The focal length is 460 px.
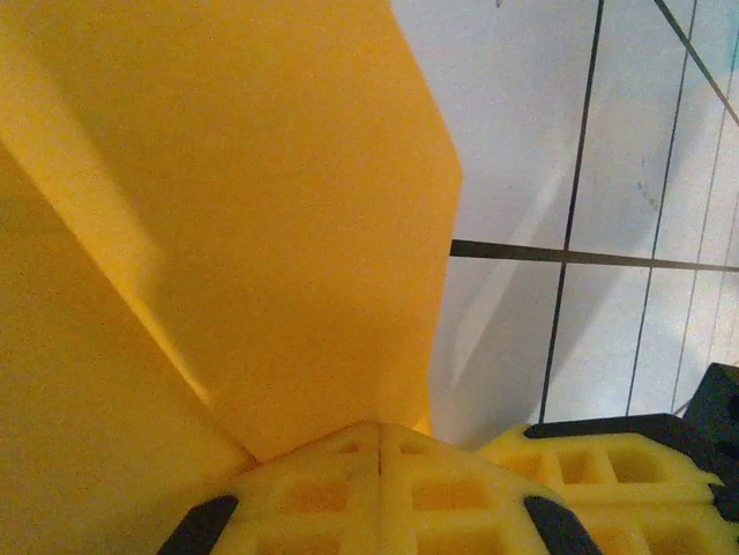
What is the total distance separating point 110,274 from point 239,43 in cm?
3.5

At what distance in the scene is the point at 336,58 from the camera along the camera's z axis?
73mm

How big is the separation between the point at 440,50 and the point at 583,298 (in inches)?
4.35

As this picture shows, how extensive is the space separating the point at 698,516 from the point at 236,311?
0.303 feet

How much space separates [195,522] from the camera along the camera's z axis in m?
0.058

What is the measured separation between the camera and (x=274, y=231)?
0.069 meters

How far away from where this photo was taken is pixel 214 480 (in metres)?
0.068

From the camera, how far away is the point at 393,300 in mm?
90

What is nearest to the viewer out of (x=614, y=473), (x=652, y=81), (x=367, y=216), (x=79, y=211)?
(x=79, y=211)

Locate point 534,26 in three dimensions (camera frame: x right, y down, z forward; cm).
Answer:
(4.3, -6.5, 11.6)

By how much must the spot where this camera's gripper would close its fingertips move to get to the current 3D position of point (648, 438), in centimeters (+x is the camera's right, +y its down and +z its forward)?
(6.4, 0.3, 1.1)

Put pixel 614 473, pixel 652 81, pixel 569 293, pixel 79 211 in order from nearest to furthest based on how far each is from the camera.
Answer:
pixel 79 211 < pixel 614 473 < pixel 569 293 < pixel 652 81

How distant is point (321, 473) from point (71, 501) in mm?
33

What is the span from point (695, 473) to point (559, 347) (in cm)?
6.5

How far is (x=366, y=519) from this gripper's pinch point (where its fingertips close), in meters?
0.035

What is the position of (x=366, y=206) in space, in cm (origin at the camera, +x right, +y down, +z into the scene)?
(0.0, -1.3, 8.2)

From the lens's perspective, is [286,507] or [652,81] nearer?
[286,507]

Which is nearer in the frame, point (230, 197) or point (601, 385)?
point (230, 197)

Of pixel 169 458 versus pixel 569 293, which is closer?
pixel 169 458

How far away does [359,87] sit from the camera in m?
0.077

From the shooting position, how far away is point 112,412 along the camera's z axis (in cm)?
5.7

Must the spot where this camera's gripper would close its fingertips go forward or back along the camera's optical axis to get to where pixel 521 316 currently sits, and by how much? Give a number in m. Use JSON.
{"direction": "forward", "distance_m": 0.041}

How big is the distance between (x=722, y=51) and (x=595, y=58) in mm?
171

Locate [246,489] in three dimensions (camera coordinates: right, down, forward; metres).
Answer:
(-0.018, 0.030, 0.066)

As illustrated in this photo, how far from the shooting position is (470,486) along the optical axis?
0.070 meters

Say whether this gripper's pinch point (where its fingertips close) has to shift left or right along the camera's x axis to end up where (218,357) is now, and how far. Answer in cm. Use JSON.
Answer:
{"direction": "left", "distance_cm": 2.3}

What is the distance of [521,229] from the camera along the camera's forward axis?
127 millimetres
